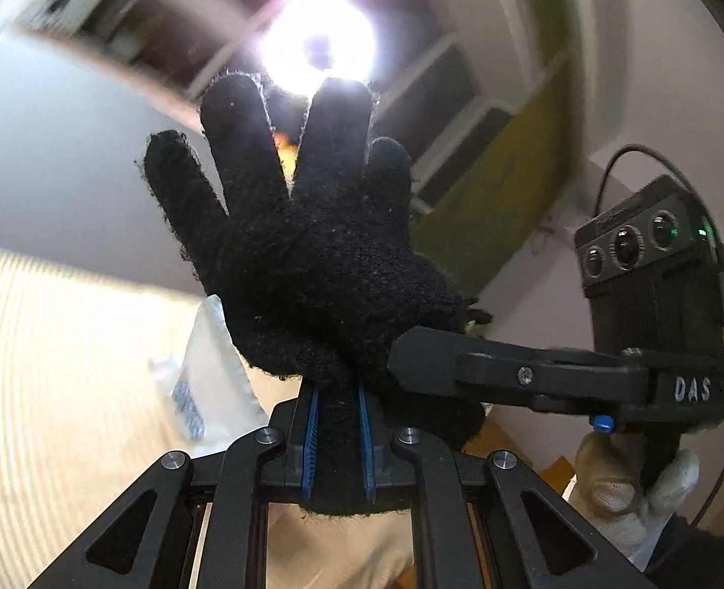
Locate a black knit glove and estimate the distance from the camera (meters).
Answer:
(317, 263), 0.108 meters

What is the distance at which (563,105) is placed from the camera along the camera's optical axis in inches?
49.37

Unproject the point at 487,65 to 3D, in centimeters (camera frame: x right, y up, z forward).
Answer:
(92.3, 160.6, 162.0)

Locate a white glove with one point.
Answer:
(634,485)

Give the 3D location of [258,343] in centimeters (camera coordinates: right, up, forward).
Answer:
(-4.0, -1.9, 11.5)

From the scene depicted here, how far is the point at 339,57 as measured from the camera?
2.092 feet

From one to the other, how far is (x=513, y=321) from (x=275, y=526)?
2145 mm

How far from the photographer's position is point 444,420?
0.106 m

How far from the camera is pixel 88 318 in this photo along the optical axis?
208 mm

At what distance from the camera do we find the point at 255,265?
10.9cm

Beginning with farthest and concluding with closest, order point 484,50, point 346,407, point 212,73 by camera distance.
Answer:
point 484,50 > point 212,73 > point 346,407

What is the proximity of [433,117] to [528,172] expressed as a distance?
781mm

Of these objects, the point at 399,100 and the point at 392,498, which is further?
the point at 399,100

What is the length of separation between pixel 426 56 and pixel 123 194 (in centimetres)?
180.4

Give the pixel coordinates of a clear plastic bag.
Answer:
(207,364)

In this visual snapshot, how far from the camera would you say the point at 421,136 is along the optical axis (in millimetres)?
1922

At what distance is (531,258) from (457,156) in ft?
3.039

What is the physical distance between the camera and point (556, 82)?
1.111 metres

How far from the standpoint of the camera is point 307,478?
0.065 metres

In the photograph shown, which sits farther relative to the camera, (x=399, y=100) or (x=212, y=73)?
(x=399, y=100)
